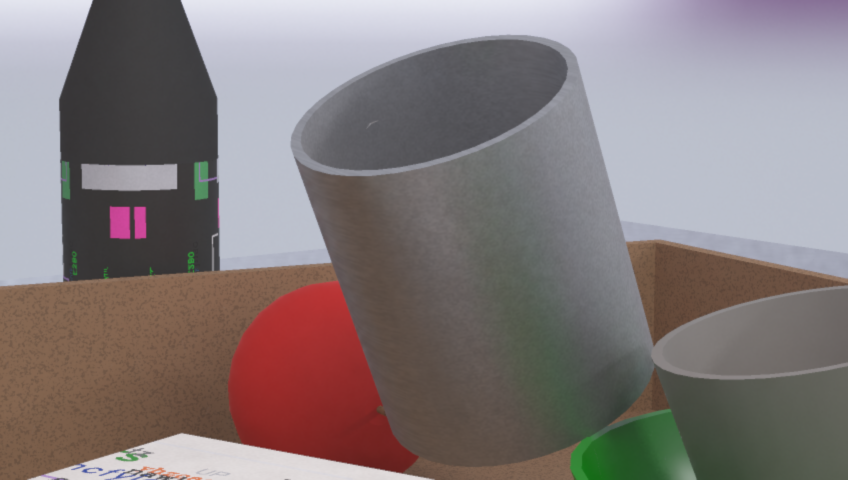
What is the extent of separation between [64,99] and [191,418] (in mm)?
128

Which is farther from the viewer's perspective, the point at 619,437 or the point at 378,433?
the point at 378,433

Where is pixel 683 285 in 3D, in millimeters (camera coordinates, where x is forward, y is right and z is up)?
(722, 107, -19)

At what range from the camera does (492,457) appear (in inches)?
19.18

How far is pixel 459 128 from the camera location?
1.726 feet

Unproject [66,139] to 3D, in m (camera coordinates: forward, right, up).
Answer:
(0.656, -0.134, 0.038)

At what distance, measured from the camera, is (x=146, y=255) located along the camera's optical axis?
2.132ft

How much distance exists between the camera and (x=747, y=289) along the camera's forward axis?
2.244 ft

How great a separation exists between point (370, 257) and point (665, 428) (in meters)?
0.111

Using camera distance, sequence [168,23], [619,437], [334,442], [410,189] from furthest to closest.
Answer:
[168,23] > [334,442] > [619,437] > [410,189]

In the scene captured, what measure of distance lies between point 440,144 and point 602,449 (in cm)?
10.6

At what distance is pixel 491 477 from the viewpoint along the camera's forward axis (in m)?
0.640

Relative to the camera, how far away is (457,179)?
17.58 inches

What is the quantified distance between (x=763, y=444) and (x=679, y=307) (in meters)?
0.290

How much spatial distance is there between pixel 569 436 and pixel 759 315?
0.218ft

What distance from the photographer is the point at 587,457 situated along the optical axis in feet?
1.551

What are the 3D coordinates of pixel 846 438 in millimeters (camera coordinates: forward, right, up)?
(430, 104, -49)

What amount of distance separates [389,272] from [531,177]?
4.6 centimetres

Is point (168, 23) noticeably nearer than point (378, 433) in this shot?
No

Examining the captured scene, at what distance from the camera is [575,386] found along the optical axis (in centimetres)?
48.0

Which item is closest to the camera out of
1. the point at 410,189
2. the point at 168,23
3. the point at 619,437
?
the point at 410,189

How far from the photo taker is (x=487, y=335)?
1.535 feet
